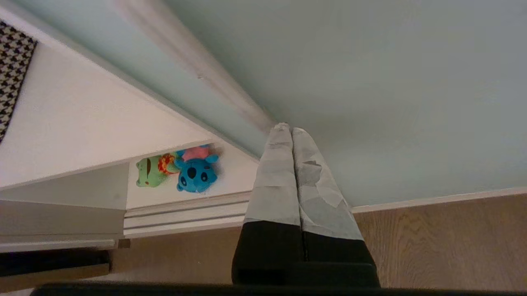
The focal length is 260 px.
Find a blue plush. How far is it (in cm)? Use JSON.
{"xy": [196, 178], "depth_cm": 87.4}
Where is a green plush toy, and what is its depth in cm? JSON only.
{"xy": [156, 167], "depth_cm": 95.0}
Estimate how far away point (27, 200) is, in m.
0.744
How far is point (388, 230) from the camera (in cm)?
79.2
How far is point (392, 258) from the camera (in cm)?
76.8
